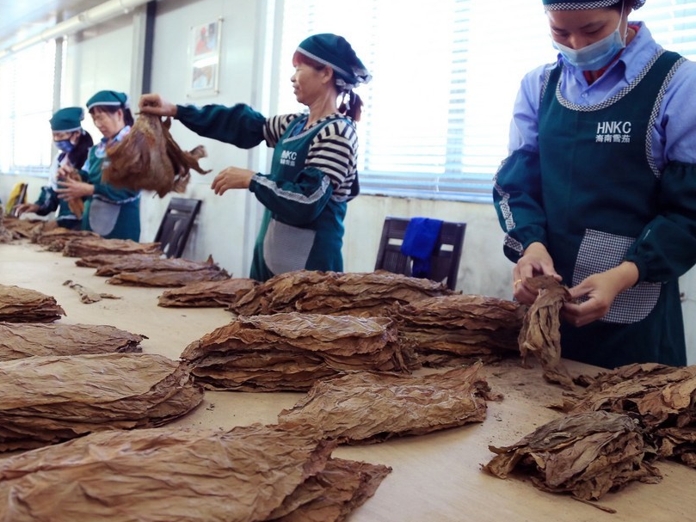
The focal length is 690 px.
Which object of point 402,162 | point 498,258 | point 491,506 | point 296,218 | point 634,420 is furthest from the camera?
point 402,162

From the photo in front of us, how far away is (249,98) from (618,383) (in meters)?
4.77

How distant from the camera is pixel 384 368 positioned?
1434 millimetres

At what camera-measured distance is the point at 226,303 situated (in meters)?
2.15

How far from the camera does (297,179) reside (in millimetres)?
2437

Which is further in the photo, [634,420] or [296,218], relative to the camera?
[296,218]

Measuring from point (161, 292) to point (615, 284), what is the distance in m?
1.45

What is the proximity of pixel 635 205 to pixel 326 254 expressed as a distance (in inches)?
46.8

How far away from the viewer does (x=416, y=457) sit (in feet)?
3.53

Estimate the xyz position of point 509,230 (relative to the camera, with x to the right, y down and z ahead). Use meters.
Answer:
(0.45, -0.09, 1.99)

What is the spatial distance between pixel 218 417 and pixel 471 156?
3.13 m

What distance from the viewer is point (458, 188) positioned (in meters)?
4.10

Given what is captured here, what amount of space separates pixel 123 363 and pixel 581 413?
0.78m

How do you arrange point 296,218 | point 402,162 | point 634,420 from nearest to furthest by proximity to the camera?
point 634,420
point 296,218
point 402,162

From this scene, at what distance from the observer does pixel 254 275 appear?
288cm

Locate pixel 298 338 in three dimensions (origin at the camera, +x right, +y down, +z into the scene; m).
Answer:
(-0.10, 0.15, 1.37)

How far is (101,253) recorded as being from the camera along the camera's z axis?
3.03 m

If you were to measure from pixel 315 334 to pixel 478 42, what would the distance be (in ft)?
10.1

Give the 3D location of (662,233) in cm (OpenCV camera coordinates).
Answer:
(74, -7, 168)

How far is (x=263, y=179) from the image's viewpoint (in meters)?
2.33

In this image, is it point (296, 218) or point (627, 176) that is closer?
point (627, 176)

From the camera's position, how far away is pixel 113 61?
7998 millimetres
